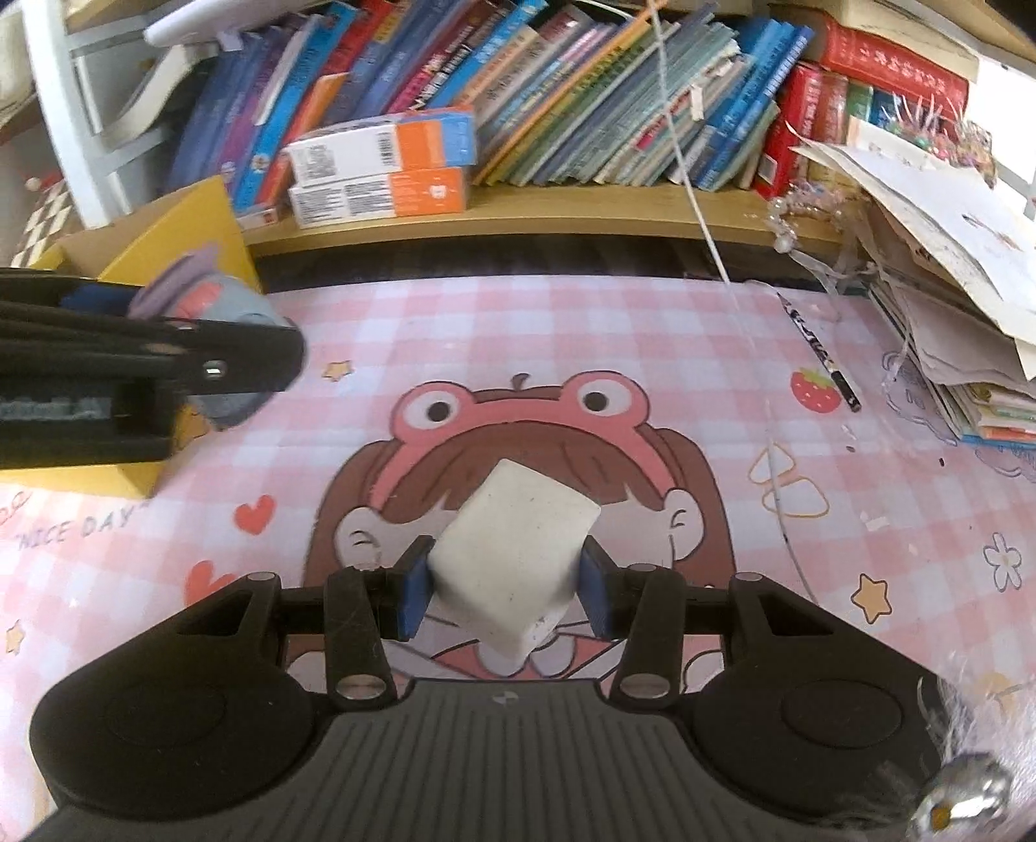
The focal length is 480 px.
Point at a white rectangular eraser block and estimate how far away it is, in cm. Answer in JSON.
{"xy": [505, 562], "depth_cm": 12.1}
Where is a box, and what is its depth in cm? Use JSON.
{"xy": [433, 138], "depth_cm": 31.2}
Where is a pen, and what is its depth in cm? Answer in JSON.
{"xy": [793, 314], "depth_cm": 30.9}
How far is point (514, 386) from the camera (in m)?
0.278
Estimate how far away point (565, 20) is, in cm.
28.5
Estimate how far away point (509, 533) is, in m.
0.128
